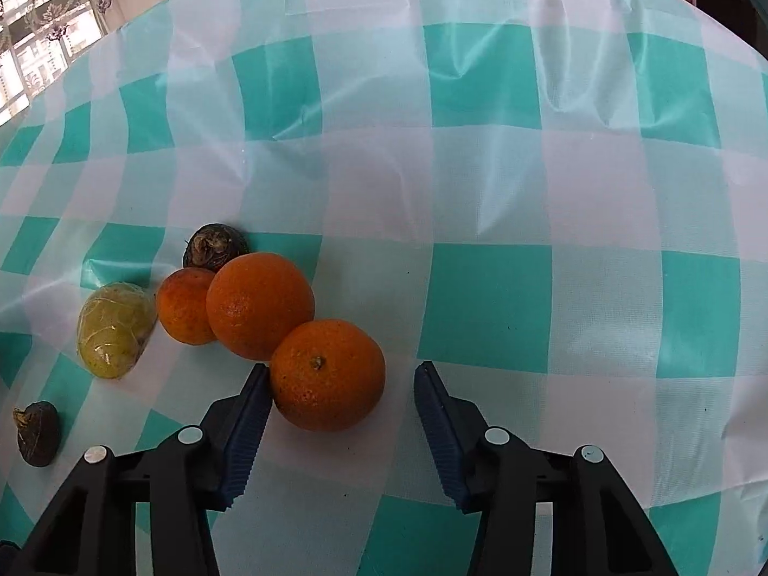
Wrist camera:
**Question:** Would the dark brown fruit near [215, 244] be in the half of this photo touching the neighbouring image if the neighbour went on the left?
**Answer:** Yes

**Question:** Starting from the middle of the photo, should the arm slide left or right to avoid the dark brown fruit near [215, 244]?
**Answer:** Right

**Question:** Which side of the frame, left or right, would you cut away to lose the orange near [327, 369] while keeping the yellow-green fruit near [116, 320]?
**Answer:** Right

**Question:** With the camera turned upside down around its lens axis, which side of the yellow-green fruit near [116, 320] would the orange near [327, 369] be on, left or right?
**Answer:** Left

